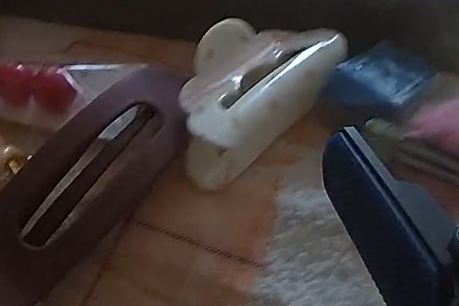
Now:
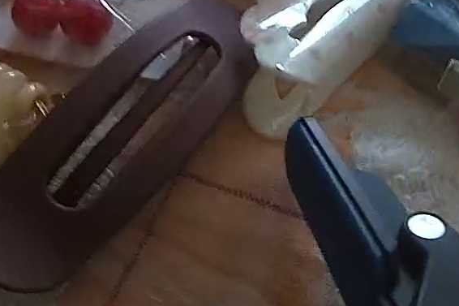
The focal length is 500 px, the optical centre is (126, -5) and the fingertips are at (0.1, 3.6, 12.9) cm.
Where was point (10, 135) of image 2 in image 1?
out of view
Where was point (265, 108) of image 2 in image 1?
[201, 164]
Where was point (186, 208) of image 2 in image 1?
[134, 247]
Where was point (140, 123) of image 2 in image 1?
[98, 176]
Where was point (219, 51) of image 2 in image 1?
[161, 118]
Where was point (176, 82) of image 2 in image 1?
[127, 142]
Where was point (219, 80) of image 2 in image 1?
[160, 143]
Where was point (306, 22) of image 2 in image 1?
[238, 90]
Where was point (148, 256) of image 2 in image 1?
[104, 286]
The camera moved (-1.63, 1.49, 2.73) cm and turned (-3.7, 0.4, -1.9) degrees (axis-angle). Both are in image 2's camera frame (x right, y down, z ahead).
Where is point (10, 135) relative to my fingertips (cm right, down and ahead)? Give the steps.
In image 1: out of view, so can't triangulate
Depth by eye ~ 12.4 cm
Right of the camera ~ -3.0 cm
Down from the camera ~ 3.6 cm
Offset = (right, down, depth) - fingertips = (-3.0, 3.6, 12.4) - (0.1, 3.6, 12.9) = (-3.1, 0.0, -0.5) cm
If I closed now, would that point be between the fingertips? maybe
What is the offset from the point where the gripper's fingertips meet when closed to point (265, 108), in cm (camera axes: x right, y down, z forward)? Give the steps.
In image 1: (201, 164)
Lens distortion: small
With the camera's turn undone = (201, 164) rotated by (3.7, -0.4, 1.9) degrees = (191, 131)
Shift in x = 191 - 265 = -74 px
Pixels from centre = 191 - 126 = 65 px
Depth = (focal length * move right - pixels from centre * move ahead) / shift = (500 * (-1.63) - 65 * 2.73) / (-74) = (-815 - 177.45) / (-74) = -992.45 / (-74) = 13.4 cm
Right of the camera ~ 3.9 cm
Down from the camera ~ 3.2 cm
Offset = (right, down, depth) - fingertips = (3.9, 3.2, 13.4) - (0.1, 3.6, 12.9) = (3.8, -0.4, 0.5) cm
If I closed now, would that point be between the fingertips? maybe
